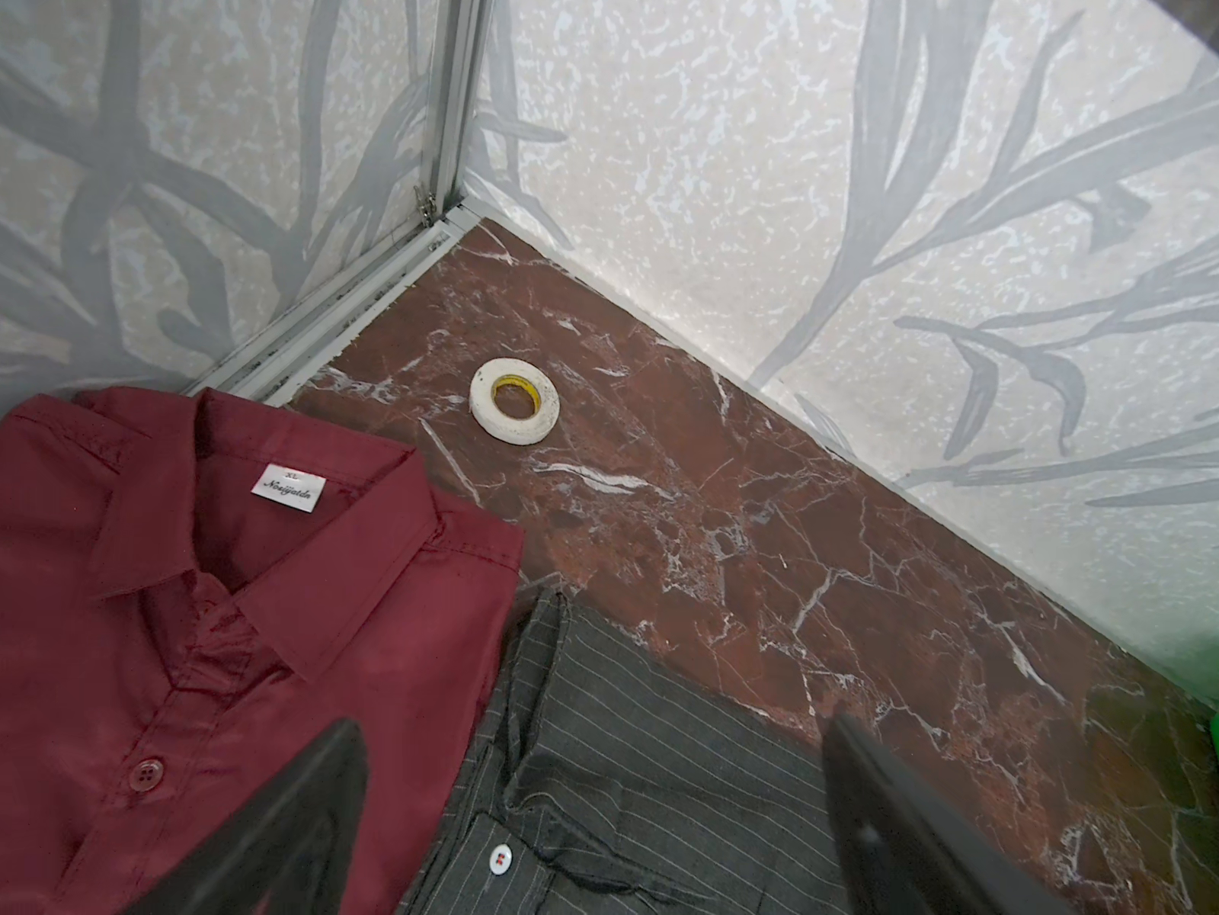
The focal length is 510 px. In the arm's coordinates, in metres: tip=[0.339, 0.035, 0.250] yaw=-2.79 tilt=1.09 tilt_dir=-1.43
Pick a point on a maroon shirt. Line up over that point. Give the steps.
Maroon shirt: pixel (65, 634)
Going straight down, the gripper lands at: (430, 798)
Gap right in the image ≈ -0.172 m
Gap up in the image ≈ 0.060 m
Image right, in the arm's axes = (cos(yaw), sin(yaw)) = (cos(-2.79), sin(-2.79)) = (-0.939, -0.344)
Image up, in the arm's axes = (-sin(yaw), cos(yaw)) = (0.344, -0.939)
Move = gap right × image right + gap up × image up = -0.172 × (-0.939, -0.344) + 0.060 × (0.344, -0.939) = (0.182, 0.003) m
Goal = tip + move = (0.339, 0.035) + (0.182, 0.003) = (0.521, 0.038) m
Length of the move = √(0.182² + 0.003²) = 0.182 m
Lined up to begin with (within 0.02 m)? 0.182 ≥ 0.02, so no
